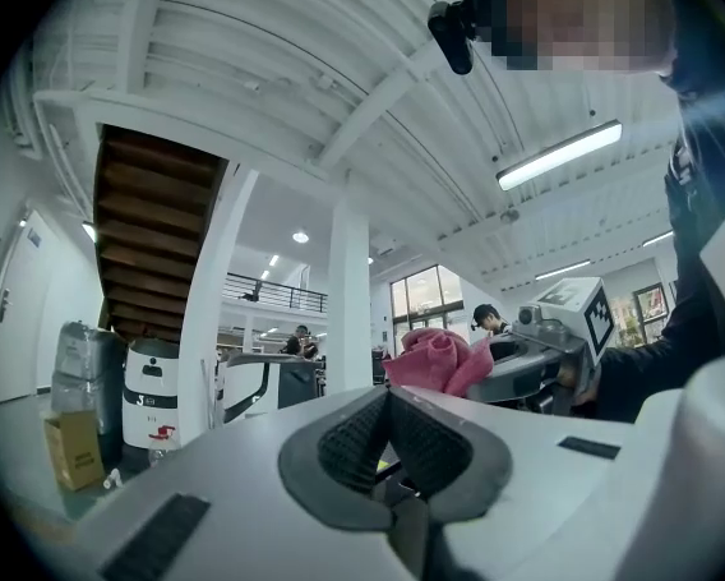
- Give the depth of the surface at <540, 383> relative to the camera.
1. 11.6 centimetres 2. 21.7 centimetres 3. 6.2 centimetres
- 1.
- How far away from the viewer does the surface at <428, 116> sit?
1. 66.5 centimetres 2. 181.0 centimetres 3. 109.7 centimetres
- 3.
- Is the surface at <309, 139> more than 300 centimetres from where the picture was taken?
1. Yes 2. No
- 2.
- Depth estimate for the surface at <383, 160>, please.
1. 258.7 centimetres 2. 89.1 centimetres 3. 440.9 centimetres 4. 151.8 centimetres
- 4.
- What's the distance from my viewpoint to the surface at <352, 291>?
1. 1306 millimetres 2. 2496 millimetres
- 1.
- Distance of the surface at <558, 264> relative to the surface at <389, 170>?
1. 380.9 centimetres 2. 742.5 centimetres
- 1.
